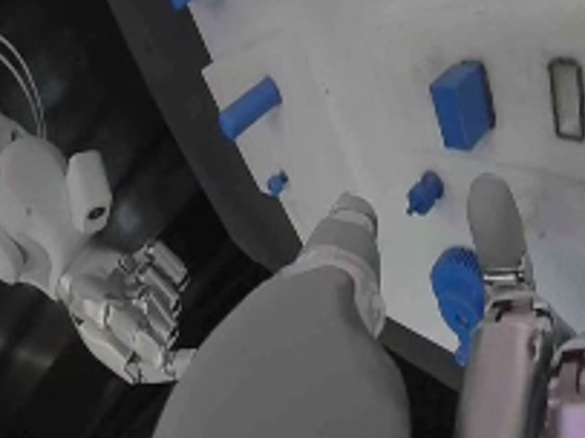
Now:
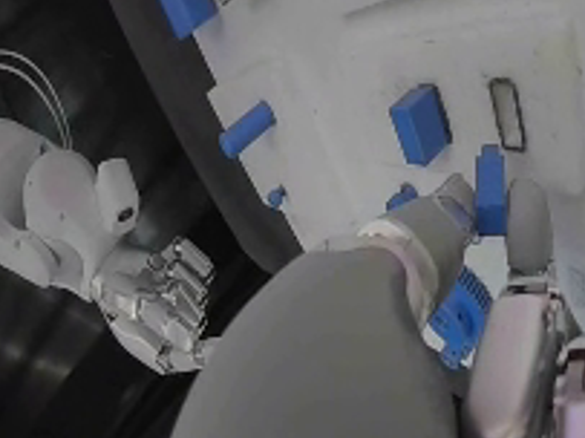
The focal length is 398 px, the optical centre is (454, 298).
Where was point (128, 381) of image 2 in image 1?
[106, 380]
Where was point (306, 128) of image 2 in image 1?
[316, 108]
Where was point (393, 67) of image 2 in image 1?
[430, 41]
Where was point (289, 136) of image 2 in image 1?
[295, 117]
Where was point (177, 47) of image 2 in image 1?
[170, 20]
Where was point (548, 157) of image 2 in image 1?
out of view
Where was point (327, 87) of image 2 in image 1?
[344, 63]
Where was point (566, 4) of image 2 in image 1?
out of view
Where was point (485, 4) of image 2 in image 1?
out of view
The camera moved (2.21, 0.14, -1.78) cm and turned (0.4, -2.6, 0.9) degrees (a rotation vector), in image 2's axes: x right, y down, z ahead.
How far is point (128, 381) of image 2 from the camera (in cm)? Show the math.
In image 1: (106, 380)
Lens distortion: too large to triangulate
Depth by eye ≈ 82.3 cm
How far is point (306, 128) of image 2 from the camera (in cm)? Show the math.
In image 1: (316, 108)
Lens distortion: too large to triangulate
Depth by eye ≈ 23.3 cm
